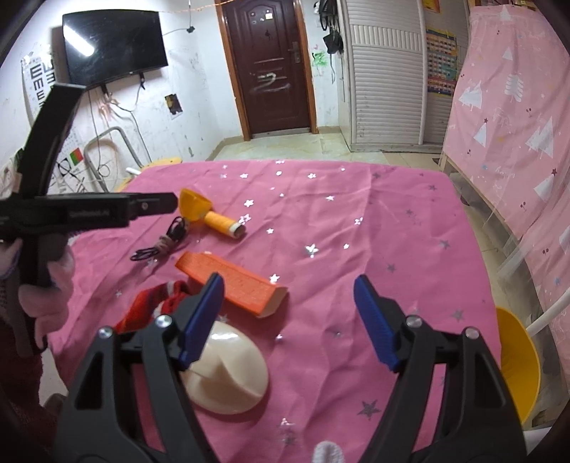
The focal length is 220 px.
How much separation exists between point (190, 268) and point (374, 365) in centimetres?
15.3

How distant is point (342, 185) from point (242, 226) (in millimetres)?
128

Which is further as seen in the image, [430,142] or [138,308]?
[430,142]

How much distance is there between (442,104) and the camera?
149.7cm

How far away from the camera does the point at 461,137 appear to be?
1055mm

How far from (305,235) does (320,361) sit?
11.4 centimetres

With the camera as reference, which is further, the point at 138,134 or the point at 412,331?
the point at 138,134

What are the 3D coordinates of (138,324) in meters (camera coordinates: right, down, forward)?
(-0.109, 0.073, 0.119)

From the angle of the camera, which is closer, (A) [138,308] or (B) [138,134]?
(A) [138,308]

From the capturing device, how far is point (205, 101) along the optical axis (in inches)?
80.62

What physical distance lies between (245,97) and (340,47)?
1.284 m

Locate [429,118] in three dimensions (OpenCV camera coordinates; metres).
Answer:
(1.372, -1.030, 1.629)

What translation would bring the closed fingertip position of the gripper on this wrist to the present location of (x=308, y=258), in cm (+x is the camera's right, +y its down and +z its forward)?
(1.6, -0.8, 5.4)

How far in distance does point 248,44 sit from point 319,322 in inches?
104.89

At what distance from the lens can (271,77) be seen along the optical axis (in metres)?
2.056

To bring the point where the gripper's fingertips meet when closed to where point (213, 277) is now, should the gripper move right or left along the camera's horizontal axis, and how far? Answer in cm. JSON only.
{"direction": "left", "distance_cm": 3.9}

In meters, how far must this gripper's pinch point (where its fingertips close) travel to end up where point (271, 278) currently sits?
0.047

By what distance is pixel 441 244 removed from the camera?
169 mm

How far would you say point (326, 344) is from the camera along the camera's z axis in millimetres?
125

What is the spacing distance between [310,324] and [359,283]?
0.178ft

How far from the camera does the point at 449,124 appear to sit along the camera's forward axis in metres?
1.145

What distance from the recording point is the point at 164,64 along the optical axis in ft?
3.778

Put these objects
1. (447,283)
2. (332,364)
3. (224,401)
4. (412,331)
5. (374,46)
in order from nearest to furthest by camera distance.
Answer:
(412,331), (224,401), (332,364), (447,283), (374,46)

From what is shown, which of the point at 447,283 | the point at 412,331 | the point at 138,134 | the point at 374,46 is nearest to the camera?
the point at 412,331

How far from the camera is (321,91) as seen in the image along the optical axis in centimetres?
209.2

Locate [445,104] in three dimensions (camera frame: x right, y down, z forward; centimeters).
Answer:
(153.3, -117.5, 149.3)

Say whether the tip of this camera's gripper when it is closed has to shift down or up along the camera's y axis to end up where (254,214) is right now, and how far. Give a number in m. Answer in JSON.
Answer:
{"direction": "up", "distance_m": 0.047}
